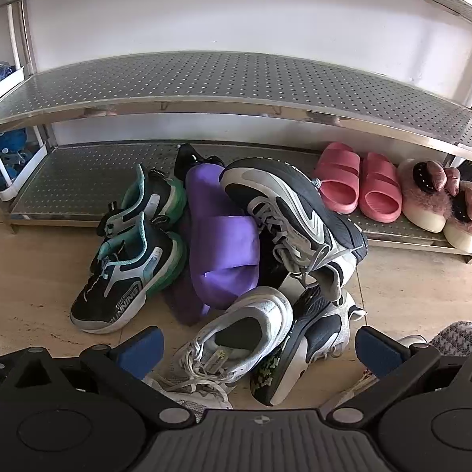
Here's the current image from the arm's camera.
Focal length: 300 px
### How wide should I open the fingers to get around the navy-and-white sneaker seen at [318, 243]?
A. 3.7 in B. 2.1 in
A.

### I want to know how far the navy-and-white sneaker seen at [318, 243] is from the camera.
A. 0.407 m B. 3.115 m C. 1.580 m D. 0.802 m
A.

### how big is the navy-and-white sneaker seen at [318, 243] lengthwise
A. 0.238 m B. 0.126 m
A.

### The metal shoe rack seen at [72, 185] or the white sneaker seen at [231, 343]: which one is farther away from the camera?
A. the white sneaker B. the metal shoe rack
B.

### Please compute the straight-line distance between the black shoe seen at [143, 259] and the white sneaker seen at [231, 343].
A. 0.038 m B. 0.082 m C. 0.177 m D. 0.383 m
C.

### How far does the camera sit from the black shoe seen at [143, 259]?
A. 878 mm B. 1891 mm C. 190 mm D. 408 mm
D.

